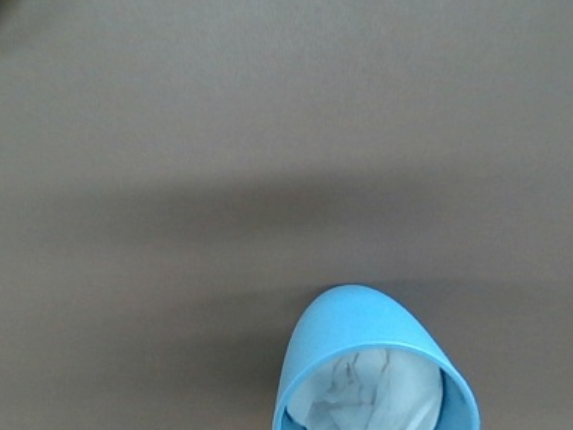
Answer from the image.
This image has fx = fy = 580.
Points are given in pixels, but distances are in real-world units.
How far are the spot at pixel <53, 143> and the spot at pixel <567, 114> from each other?
Around 257 mm.

how far is the spot at pixel <344, 201> from the spot at pixel <301, 159> in real life
Around 31 mm.

Estimate the camera's range to the spot at pixel <53, 143>.
Around 295 mm.

Looking at this photo, what's the depth of the spot at pixel <334, 225>?
Around 304 mm.

What is the distance between the camera and the spot at pixel <531, 360>?
Around 320 mm.

please estimate depth for the spot at pixel <489, 385>
Around 323 mm.

